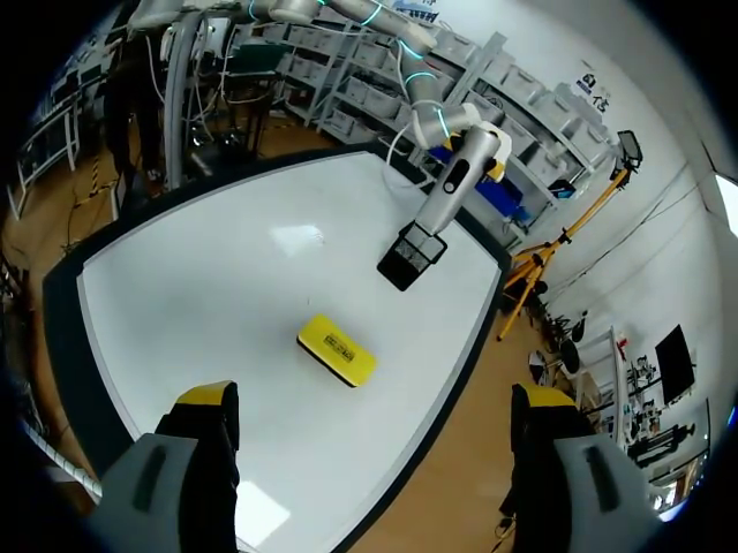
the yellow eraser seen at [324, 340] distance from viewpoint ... 12.3 inches
